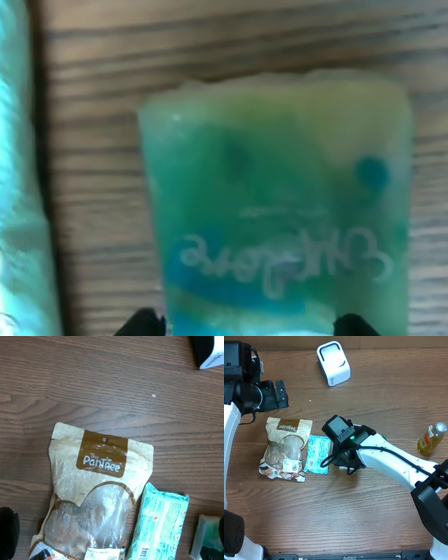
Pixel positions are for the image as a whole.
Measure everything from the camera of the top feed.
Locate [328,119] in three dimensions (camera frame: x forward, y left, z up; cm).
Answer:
(8.4, -1.9, 0.9)

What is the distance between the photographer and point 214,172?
8.9cm

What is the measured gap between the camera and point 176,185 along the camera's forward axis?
92mm

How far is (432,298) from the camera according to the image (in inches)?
4.68

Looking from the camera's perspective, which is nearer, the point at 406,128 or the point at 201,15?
the point at 406,128

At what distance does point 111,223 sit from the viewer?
130 mm

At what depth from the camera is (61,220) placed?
13.3 cm

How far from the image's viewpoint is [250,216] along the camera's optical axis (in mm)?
90

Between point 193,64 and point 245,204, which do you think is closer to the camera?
point 245,204

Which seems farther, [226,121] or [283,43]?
[283,43]

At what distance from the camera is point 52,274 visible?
129 mm

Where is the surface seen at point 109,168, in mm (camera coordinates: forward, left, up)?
(126, 29, 0)

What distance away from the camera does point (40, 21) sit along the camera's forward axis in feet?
0.391

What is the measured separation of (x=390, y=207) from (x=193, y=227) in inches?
1.51

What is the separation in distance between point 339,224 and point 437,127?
1.56 inches
